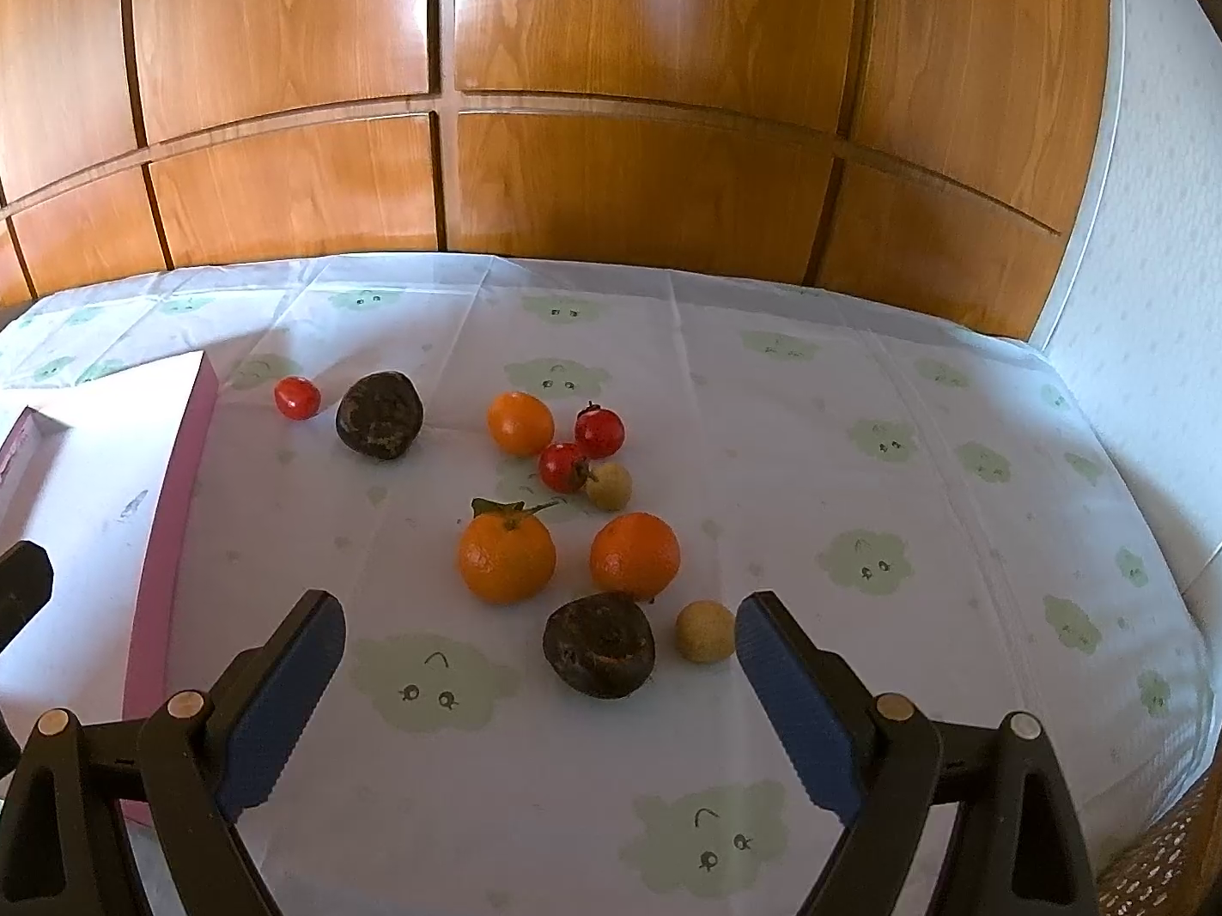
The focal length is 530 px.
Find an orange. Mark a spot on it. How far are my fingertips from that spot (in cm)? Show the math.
Where the fingertips would meet: pixel (542, 589), depth ≈ 12.9 cm
Orange: pixel (633, 555), depth ≈ 21.5 cm
Ahead = object depth - fingertip depth = 21.5 - 12.9 = 8.6 cm
Right of the fingertips ≈ 3.9 cm
Down from the fingertips ≈ 1.0 cm
Straight-line distance = √(ahead² + right² + down²) = √(8.6² + 3.9² + 1.0²) = 9.5 cm
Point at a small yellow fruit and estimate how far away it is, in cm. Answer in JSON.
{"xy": [704, 629], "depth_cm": 20.1}
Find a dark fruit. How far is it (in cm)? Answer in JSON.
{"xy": [599, 640], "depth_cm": 19.0}
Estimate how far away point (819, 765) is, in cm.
6.4
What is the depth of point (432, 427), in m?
0.314
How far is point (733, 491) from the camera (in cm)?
28.5
